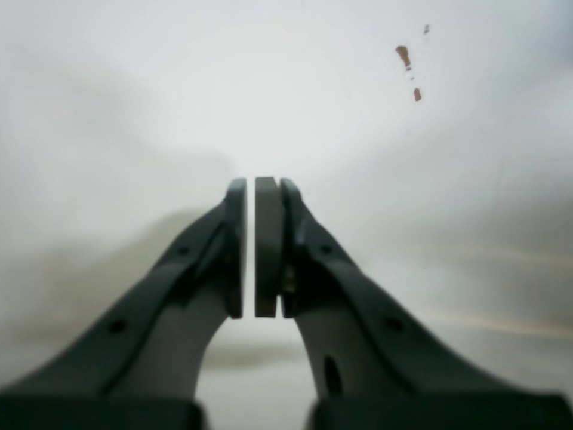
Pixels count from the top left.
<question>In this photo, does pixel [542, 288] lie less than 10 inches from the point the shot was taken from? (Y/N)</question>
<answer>Y</answer>
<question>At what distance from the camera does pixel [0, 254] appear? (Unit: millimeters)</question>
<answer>271 millimeters.</answer>
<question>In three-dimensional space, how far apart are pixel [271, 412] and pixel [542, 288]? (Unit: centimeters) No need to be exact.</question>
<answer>approx 16 centimeters</answer>
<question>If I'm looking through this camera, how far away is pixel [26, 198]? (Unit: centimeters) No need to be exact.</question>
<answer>24 centimeters from the camera.</answer>
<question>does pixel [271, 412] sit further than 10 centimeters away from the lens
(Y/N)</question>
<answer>Y</answer>
